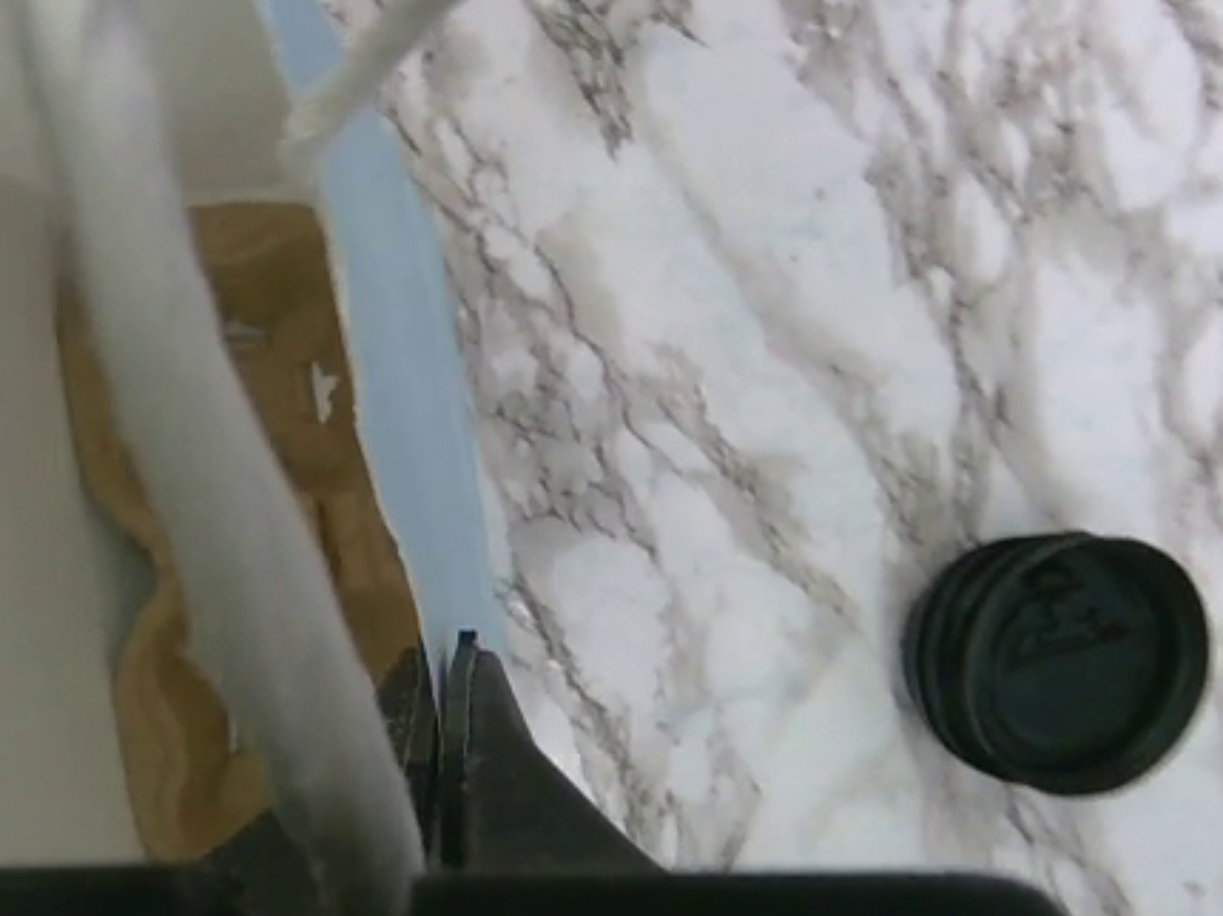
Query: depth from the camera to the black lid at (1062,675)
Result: 39.1 cm
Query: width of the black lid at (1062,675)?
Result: 10.0 cm
